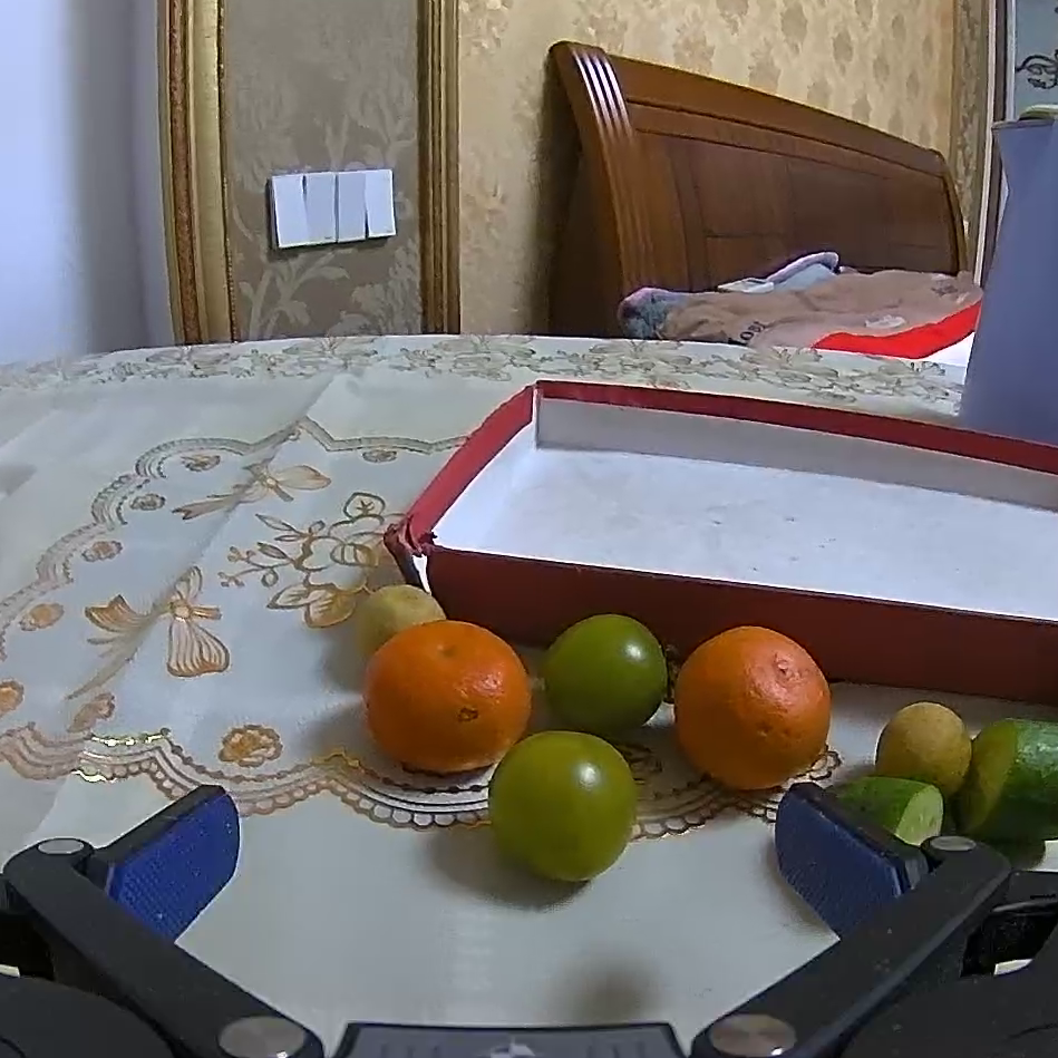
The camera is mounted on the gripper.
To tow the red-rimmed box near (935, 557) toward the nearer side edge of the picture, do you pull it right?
yes
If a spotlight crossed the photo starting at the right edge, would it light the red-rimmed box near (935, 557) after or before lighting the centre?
before
